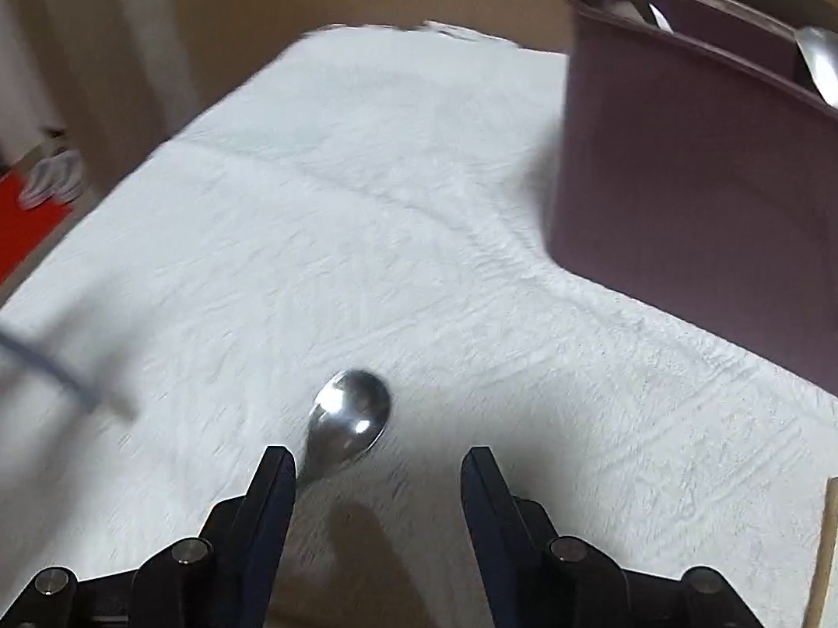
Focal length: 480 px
To pick up the metal spoon at (351, 408), how wide is it across? No need to be exact.
Answer:
0.02 m
Estimate the camera's range to the metal spoon at (351, 408). No need to be exact.
Answer:
0.15 m
longest dimension the metal spoon at (351, 408)
No need to be exact.
Answer:
0.04 m
